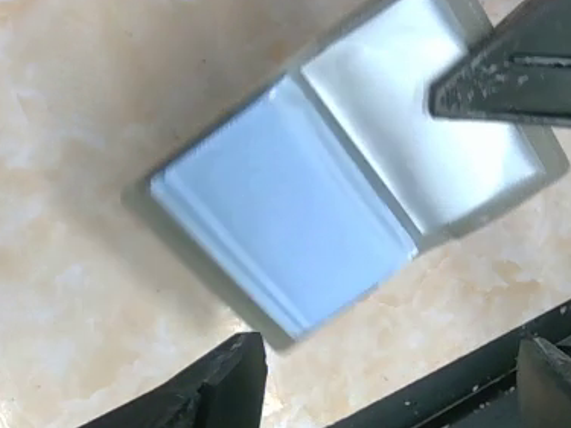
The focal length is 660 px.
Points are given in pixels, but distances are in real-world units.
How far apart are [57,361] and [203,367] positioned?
0.21 meters

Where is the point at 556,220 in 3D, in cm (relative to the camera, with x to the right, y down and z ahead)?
(20.0, 0.4, 46.5)

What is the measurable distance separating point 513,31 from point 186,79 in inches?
6.51

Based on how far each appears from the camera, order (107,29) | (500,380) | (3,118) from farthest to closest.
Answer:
(500,380), (107,29), (3,118)

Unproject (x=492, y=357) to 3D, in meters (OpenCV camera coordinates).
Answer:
(0.145, 0.100, 0.440)

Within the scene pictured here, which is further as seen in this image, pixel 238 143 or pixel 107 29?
pixel 107 29

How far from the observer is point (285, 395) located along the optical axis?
363 millimetres

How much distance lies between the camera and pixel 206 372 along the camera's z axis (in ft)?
0.39

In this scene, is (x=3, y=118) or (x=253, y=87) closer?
(x=3, y=118)

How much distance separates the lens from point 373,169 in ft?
0.88

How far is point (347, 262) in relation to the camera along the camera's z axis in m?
0.28

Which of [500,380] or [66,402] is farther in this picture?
[500,380]

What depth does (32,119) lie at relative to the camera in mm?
309

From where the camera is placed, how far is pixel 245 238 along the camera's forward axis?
0.28 meters

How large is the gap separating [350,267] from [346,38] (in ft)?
0.31

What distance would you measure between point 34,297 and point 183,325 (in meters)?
0.07

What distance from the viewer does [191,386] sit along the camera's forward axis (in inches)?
4.33

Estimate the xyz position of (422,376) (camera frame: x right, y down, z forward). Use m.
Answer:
(0.088, 0.104, 0.408)

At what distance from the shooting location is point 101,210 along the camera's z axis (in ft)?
1.05

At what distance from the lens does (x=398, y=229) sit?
27.8cm

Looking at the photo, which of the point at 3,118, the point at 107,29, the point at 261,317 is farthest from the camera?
the point at 261,317

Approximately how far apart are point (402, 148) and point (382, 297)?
0.15m

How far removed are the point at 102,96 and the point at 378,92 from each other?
13.6 centimetres
